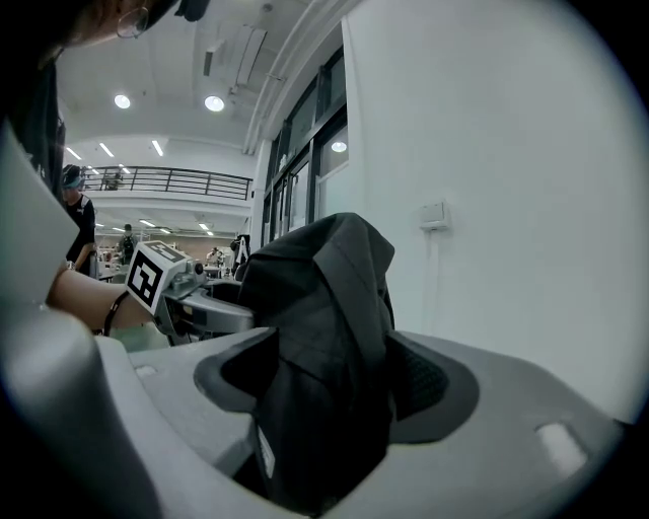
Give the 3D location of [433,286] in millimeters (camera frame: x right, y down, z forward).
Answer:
(332, 96, 413)

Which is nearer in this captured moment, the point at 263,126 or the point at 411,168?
the point at 411,168

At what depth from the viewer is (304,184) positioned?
2011 mm

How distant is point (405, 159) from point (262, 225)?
3.925 meters

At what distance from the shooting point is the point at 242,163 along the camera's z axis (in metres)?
4.381

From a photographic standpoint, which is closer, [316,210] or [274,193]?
[316,210]

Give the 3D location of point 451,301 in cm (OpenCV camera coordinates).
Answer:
(36.4, 13.4, 36.2)

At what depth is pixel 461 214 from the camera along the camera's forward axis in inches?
13.56

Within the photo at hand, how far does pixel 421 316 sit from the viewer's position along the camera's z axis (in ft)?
1.431

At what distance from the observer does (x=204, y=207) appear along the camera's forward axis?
384.1cm

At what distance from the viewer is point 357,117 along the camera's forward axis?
673 millimetres

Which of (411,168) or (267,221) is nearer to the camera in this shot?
(411,168)

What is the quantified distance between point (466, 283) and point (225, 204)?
5363mm

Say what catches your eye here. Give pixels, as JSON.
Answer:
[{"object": "black fabric", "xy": [326, 314]}]

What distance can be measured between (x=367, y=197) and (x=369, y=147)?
0.260 m

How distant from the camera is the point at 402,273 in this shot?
507 millimetres

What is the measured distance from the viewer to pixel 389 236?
1.815 feet

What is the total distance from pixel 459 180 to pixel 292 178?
2.426 metres
